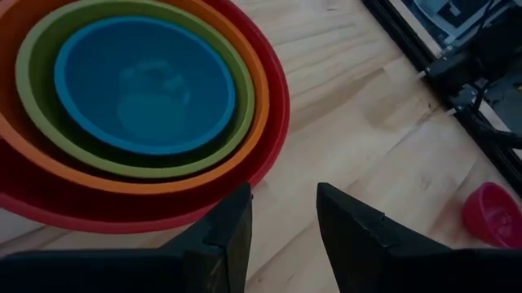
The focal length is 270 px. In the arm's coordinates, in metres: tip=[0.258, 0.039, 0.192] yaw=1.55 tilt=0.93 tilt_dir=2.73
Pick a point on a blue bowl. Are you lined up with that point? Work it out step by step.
Blue bowl: pixel (143, 84)
Where the gripper would land, going straight down: (184, 248)
Offset right in the picture ≈ -0.073 m
Offset up in the picture ≈ 0.161 m
Picture right, in the arm's axes = (cos(yaw), sin(yaw)) = (cos(1.55), sin(1.55)) = (0.021, 1.000)
Picture up, in the arm's axes = (-sin(yaw), cos(yaw)) = (-1.000, 0.021)
Move = offset right * picture right + offset up * picture up = -0.073 * (0.021, 1.000) + 0.161 * (-1.000, 0.021) = (-0.163, -0.070) m
New position = tip + move = (0.258, 0.039) + (-0.163, -0.070) = (0.095, -0.031) m
Distance to move = sqrt((-0.163)^2 + (-0.070)^2) = 0.177 m
Lined up (within 0.02 m)? 0.177 >= 0.02, so no
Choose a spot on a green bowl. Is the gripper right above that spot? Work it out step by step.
Green bowl: pixel (109, 162)
Where the gripper would land, going straight down: (184, 248)
Offset right in the picture ≈ -0.078 m
Offset up in the picture ≈ 0.044 m
Picture right, in the arm's axes = (cos(yaw), sin(yaw)) = (cos(1.55), sin(1.55)) = (0.021, 1.000)
Picture up, in the arm's axes = (-sin(yaw), cos(yaw)) = (-1.000, 0.021)
Move = offset right * picture right + offset up * picture up = -0.078 * (0.021, 1.000) + 0.044 * (-1.000, 0.021) = (-0.046, -0.077) m
New position = tip + move = (0.258, 0.039) + (-0.046, -0.077) = (0.212, -0.038) m
Distance to move = sqrt((-0.046)^2 + (-0.077)^2) = 0.090 m
Lined up (within 0.02 m)? 0.090 >= 0.02, so no
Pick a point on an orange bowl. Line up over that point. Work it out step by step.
Orange bowl: pixel (20, 16)
Where the gripper would land, going straight down: (184, 248)
Offset right in the picture ≈ -0.163 m
Offset up in the picture ≈ 0.148 m
Picture right, in the arm's axes = (cos(yaw), sin(yaw)) = (cos(1.55), sin(1.55)) = (0.021, 1.000)
Picture up, in the arm's axes = (-sin(yaw), cos(yaw)) = (-1.000, 0.021)
Move = offset right * picture right + offset up * picture up = -0.163 * (0.021, 1.000) + 0.148 * (-1.000, 0.021) = (-0.151, -0.160) m
New position = tip + move = (0.258, 0.039) + (-0.151, -0.160) = (0.107, -0.121) m
Distance to move = sqrt((-0.151)^2 + (-0.160)^2) = 0.220 m
Already lined up (within 0.02 m)? 0.220 >= 0.02, so no
